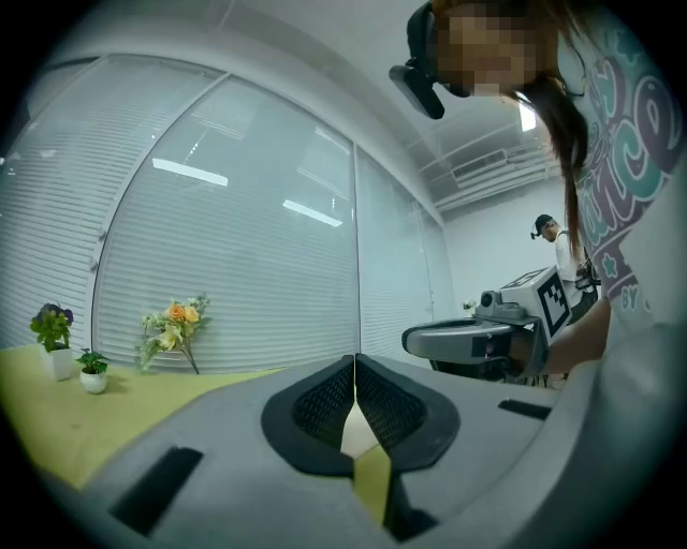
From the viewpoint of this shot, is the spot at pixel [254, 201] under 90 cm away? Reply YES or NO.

YES.

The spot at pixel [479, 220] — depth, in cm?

217 cm.

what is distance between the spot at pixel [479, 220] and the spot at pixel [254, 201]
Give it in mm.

3062 mm.

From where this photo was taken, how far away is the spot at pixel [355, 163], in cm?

109 cm.

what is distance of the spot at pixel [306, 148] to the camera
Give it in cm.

81 cm.

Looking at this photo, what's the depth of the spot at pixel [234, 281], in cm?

49 cm.

